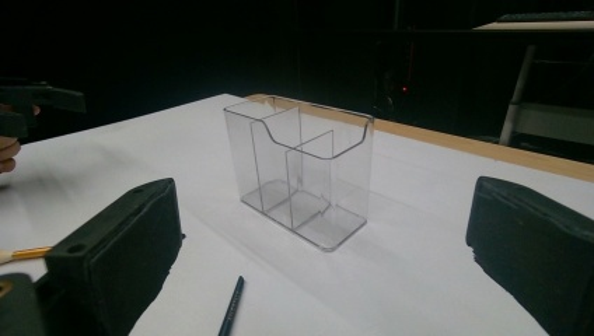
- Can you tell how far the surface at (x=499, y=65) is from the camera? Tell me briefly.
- The depth is 61.9 inches.
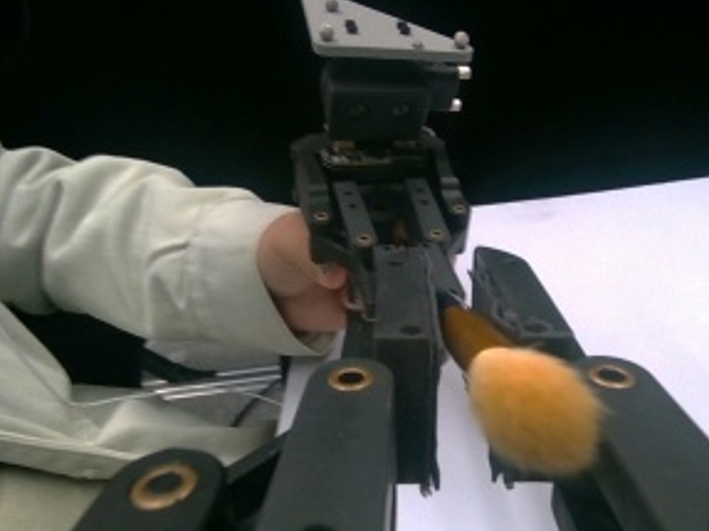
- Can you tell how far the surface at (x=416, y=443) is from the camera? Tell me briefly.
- The depth is 3.2 inches.
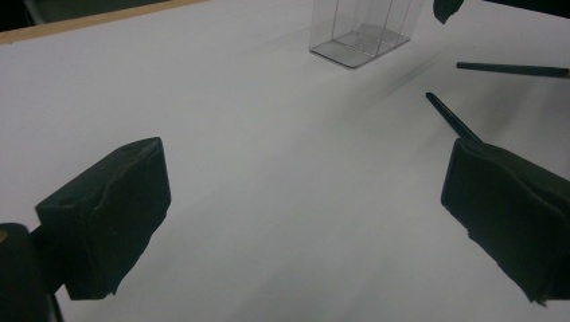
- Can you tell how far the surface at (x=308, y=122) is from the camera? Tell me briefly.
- The depth is 8.7 inches.
